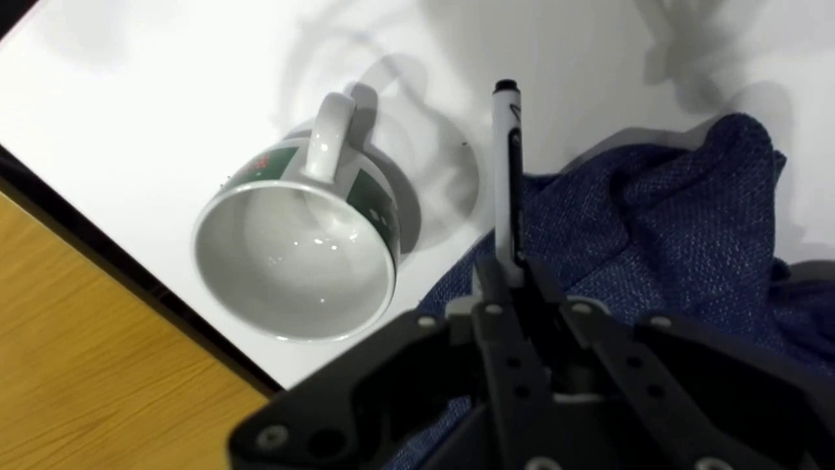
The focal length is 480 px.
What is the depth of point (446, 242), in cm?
37.6
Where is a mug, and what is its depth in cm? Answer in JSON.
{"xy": [297, 237], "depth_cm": 35.3}
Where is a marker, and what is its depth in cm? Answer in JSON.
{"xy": [505, 95], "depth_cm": 15.3}
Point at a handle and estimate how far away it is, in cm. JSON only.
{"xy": [331, 123], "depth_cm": 25.0}
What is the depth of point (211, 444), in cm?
51.6
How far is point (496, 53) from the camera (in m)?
0.291
